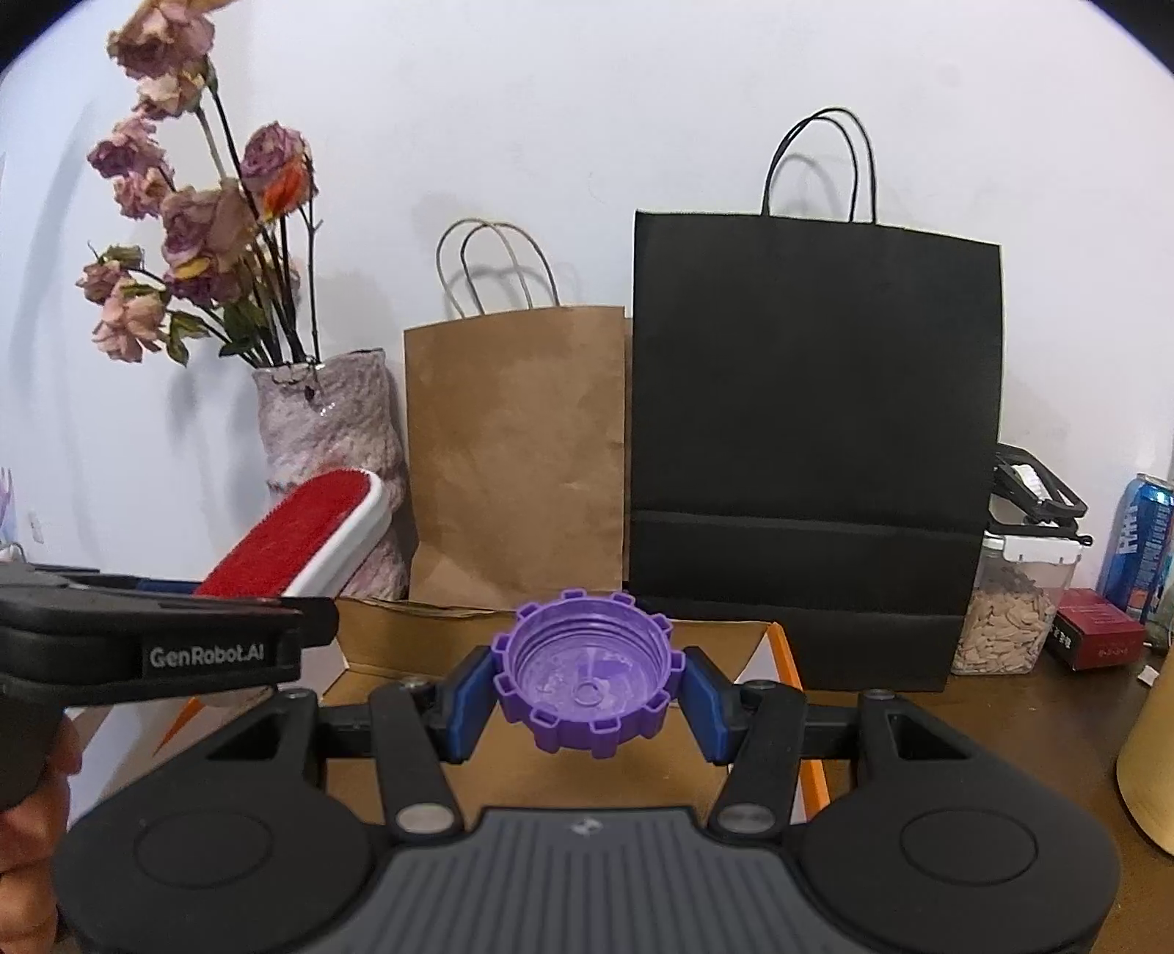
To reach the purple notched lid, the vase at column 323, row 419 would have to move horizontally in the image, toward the right.
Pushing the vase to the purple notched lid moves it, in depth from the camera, closer
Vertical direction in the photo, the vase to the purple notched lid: down.
